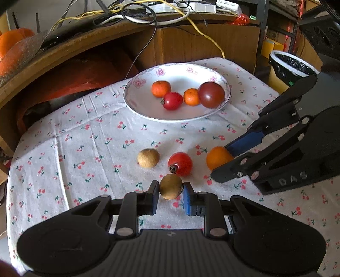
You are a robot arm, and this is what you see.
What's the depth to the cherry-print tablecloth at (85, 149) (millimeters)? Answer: 217 mm.
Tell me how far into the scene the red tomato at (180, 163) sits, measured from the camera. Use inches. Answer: 6.8 in.
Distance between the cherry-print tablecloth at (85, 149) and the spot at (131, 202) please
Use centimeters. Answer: 16.8 cm.
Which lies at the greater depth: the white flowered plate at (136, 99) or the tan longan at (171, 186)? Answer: The white flowered plate.
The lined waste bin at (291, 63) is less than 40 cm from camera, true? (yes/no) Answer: No.
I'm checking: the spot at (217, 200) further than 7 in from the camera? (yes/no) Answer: No.
